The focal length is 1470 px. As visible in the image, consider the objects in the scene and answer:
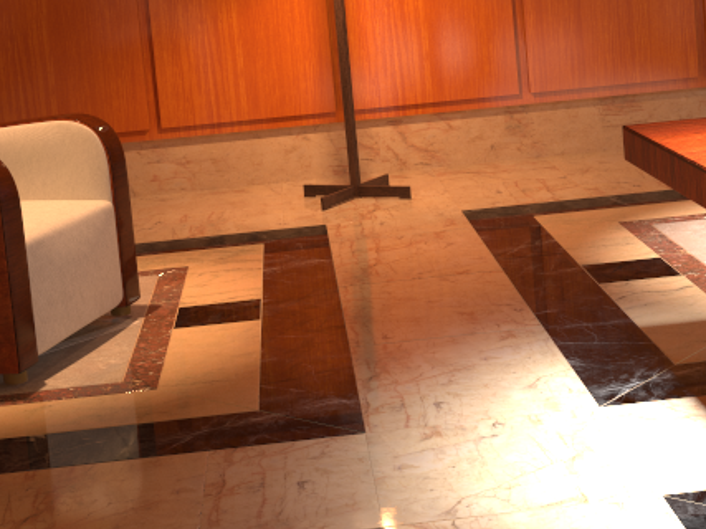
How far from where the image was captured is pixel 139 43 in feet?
20.3

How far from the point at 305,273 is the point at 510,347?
114cm

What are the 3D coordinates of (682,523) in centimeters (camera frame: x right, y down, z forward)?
(56, 44, 256)

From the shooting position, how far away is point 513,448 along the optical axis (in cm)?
298

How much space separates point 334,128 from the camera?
6359 mm

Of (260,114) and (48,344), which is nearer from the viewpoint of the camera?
(48,344)

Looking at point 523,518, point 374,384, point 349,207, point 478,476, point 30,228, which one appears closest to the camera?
point 523,518

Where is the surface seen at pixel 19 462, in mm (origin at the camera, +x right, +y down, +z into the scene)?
(-703, 410, 3187)

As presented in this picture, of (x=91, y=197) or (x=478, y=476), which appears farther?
(x=91, y=197)

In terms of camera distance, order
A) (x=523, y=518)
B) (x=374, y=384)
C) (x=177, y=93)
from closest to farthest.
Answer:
1. (x=523, y=518)
2. (x=374, y=384)
3. (x=177, y=93)

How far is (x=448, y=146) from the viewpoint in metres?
6.41

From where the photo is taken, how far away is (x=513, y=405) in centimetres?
323

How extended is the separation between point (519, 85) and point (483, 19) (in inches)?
13.2

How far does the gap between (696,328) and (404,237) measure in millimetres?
1558

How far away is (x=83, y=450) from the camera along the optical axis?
3.22 metres

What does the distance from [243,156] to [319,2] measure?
2.45 ft

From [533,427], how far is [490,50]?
11.3ft

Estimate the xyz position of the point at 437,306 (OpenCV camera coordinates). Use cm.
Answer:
(23, 11, 410)

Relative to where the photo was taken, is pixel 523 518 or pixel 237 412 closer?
pixel 523 518

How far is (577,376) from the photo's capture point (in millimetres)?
3391

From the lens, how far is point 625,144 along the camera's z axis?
346 centimetres

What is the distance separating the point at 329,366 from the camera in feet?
12.0

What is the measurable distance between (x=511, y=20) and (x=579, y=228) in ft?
5.34
